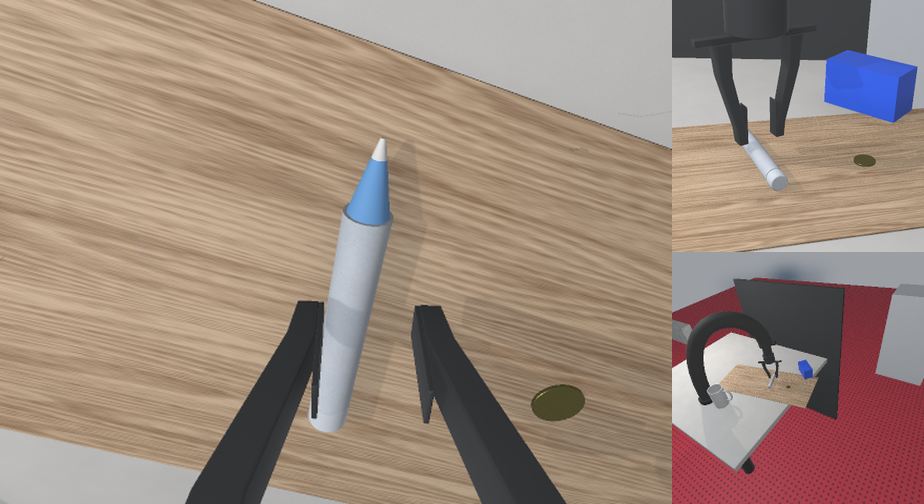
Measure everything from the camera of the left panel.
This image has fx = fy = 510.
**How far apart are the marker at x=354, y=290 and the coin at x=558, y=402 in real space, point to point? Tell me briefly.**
About 11.9 centimeters.

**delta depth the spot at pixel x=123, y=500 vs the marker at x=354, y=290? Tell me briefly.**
Looks like 11.1 centimeters.

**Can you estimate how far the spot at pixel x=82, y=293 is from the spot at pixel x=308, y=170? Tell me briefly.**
10.7 centimeters or so.

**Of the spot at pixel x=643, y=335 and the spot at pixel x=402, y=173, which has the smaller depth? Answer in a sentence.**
The spot at pixel x=402, y=173 is nearer.

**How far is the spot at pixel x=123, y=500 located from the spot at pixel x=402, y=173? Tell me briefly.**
About 25.3 centimeters, straight-line.

